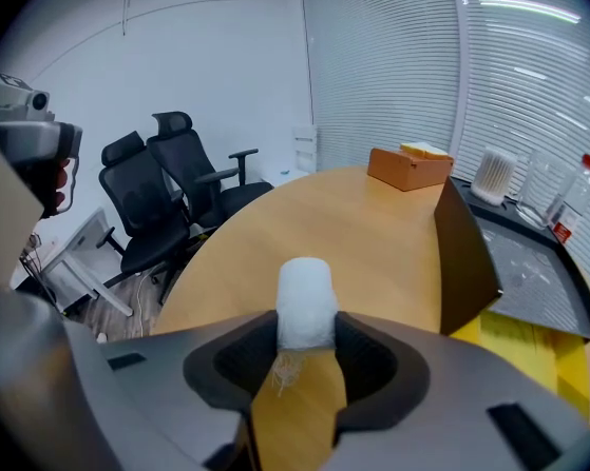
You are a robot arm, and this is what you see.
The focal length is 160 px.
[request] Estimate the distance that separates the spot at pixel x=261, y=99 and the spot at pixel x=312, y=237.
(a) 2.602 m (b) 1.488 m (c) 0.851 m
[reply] b
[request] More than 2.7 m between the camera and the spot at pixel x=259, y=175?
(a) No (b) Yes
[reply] a
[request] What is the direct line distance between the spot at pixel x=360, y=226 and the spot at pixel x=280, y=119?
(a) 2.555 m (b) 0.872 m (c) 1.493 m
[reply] c
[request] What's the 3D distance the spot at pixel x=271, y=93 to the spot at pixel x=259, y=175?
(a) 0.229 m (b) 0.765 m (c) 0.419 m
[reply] b
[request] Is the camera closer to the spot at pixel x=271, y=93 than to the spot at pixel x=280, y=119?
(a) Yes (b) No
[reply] a
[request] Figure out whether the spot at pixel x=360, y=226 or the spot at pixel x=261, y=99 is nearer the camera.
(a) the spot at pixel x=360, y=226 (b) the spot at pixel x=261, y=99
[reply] a
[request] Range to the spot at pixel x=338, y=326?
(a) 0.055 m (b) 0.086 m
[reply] b
